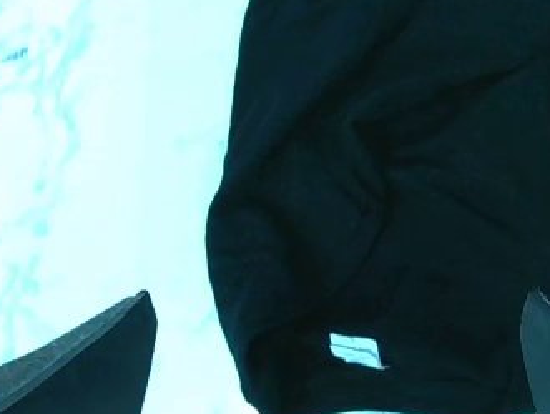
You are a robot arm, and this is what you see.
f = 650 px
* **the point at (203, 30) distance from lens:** 456 millimetres
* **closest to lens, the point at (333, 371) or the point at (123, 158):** the point at (333, 371)
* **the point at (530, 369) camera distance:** 136 millimetres
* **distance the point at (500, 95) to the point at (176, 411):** 278 millimetres
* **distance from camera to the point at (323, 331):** 376 millimetres
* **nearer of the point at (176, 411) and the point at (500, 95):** the point at (500, 95)
